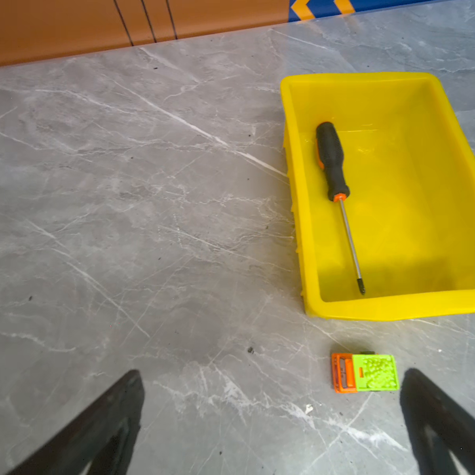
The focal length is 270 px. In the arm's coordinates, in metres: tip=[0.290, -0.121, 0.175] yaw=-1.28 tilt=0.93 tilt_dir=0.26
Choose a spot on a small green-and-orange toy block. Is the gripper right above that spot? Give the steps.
Small green-and-orange toy block: pixel (363, 373)
Going straight down, the gripper lands at: (266, 381)
Error right in the picture ≈ 0.079 m
Error up in the picture ≈ 0.006 m
Picture right, in the arm's axes = (cos(yaw), sin(yaw)) = (cos(-1.28), sin(-1.28)) = (0.287, -0.958)
Picture up, in the arm's axes = (-sin(yaw), cos(yaw)) = (0.958, 0.287)
Move = error right * picture right + error up * picture up = 0.079 * (0.287, -0.958) + 0.006 * (0.958, 0.287) = (0.028, -0.074) m
New position = tip + move = (0.290, -0.121) + (0.028, -0.074) = (0.318, -0.195) m
Length of the move = sqrt(0.028^2 + (-0.074)^2) = 0.079 m
Lined up (within 0.02 m)? 0.079 >= 0.02, so no
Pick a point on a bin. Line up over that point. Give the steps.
Bin: pixel (417, 308)
Going straight down, the gripper lands at: (266, 381)
Error right in the picture ≈ 0.108 m
Error up in the picture ≈ 0.045 m
Picture right, in the arm's axes = (cos(yaw), sin(yaw)) = (cos(-1.28), sin(-1.28)) = (0.287, -0.958)
Picture up, in the arm's axes = (-sin(yaw), cos(yaw)) = (0.958, 0.287)
Move = error right * picture right + error up * picture up = 0.108 * (0.287, -0.958) + 0.045 * (0.958, 0.287) = (0.074, -0.091) m
New position = tip + move = (0.290, -0.121) + (0.074, -0.091) = (0.364, -0.212) m
Length of the move = sqrt(0.074^2 + (-0.091)^2) = 0.117 m
Lined up before moving (within 0.02 m)? 0.117 >= 0.02, so no
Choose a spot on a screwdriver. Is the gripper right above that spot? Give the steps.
Screwdriver: pixel (333, 164)
Going straight down, the gripper lands at: (266, 381)
Error right in the picture ≈ 0.073 m
Error up in the picture ≈ 0.206 m
Picture right, in the arm's axes = (cos(yaw), sin(yaw)) = (cos(-1.28), sin(-1.28)) = (0.287, -0.958)
Picture up, in the arm's axes = (-sin(yaw), cos(yaw)) = (0.958, 0.287)
Move = error right * picture right + error up * picture up = 0.073 * (0.287, -0.958) + 0.206 * (0.958, 0.287) = (0.218, -0.011) m
New position = tip + move = (0.290, -0.121) + (0.218, -0.011) = (0.508, -0.132) m
Length of the move = sqrt(0.218^2 + (-0.011)^2) = 0.218 m
Lined up (within 0.02 m)? 0.218 >= 0.02, so no
